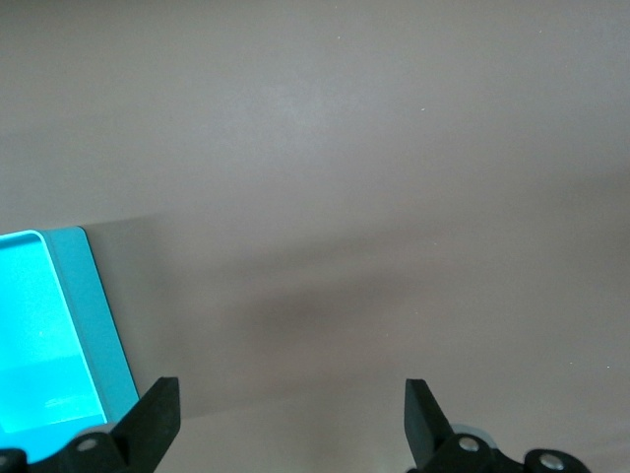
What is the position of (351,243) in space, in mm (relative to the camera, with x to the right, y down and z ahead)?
(50, 5, 564)

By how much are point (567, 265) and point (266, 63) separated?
0.536m

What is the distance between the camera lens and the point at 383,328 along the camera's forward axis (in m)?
0.596

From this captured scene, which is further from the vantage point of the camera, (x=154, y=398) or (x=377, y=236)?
(x=377, y=236)

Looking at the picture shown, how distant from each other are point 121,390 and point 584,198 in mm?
742

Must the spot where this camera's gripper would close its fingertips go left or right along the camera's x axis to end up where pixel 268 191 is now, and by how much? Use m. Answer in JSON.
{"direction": "left", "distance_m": 0.060}

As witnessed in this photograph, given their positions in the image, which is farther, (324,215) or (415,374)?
(415,374)

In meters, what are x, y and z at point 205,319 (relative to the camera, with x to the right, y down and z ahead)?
(-0.173, 0.121, 0.582)

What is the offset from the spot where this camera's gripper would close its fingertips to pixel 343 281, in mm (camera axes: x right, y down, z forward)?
(48, -1, 413)

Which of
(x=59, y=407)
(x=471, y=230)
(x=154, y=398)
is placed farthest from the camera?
(x=59, y=407)

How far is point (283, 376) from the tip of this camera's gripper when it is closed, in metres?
0.473

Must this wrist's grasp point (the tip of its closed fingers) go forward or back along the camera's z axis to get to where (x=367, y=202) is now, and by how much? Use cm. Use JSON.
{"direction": "forward", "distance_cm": 38.7}

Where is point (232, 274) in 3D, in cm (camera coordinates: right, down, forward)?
(-12.7, 5.0, 56.8)

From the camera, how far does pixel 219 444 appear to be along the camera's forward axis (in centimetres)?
63.1

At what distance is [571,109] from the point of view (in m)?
0.533

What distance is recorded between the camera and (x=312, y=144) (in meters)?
0.531

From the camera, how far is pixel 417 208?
55.6 centimetres

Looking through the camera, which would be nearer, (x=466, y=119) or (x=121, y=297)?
(x=466, y=119)

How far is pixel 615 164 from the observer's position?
1.812 feet

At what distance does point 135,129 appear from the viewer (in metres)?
0.518

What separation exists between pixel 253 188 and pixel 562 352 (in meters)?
0.559

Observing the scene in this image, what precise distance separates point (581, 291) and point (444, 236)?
0.244 m

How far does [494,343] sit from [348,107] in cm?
43.1

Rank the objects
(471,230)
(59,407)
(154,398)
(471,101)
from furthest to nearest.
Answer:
(59,407) > (471,230) > (471,101) > (154,398)

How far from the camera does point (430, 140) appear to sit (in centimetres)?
53.5

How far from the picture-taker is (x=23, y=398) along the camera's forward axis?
0.597 metres

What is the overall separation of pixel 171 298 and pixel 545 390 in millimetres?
626
